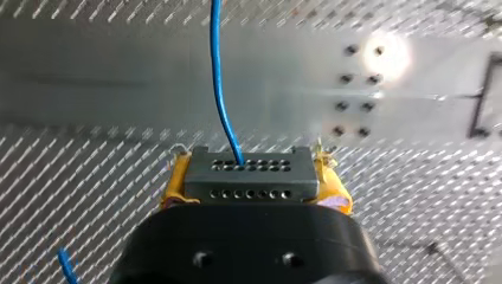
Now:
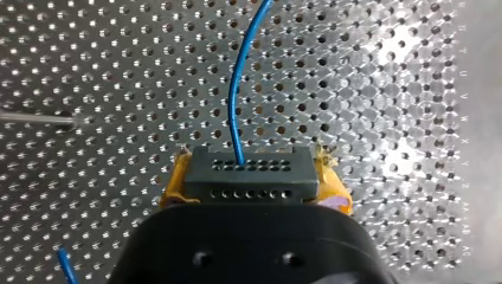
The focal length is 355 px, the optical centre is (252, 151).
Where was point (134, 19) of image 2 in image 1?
out of view
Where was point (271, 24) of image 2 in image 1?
out of view
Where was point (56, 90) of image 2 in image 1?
out of view
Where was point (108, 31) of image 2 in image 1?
out of view
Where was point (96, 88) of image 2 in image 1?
out of view
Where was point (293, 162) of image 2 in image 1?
on the gripper
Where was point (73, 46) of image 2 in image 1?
out of view
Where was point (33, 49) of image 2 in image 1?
out of view
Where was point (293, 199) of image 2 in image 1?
on the gripper
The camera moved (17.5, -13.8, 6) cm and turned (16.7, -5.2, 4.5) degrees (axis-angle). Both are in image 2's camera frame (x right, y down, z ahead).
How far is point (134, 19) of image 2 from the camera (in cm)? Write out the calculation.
In image 1: out of view, so can't triangulate
Depth ≈ 34.5 cm
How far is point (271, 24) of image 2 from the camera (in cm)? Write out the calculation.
In image 1: out of view, so can't triangulate
Depth ≈ 33.4 cm
